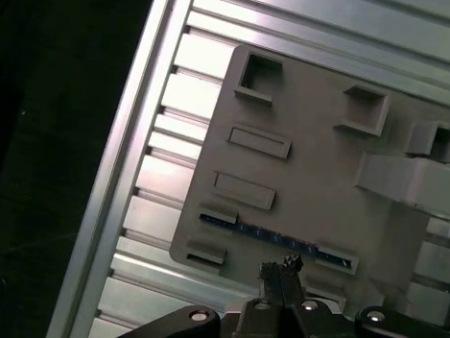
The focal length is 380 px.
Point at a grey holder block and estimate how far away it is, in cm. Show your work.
Location: (424, 184)
Endpoints: (404, 203), (416, 158)
Span in the image = √((416 - 404)² + (203 - 158)²) = 47 px
True span ≈ 2.6 cm
Distance from the camera = focal length · true span / span in the image = 380 · 2.6 / 47 = 21.0 cm
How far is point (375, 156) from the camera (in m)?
0.315
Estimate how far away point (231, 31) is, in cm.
35.7
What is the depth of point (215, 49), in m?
0.357
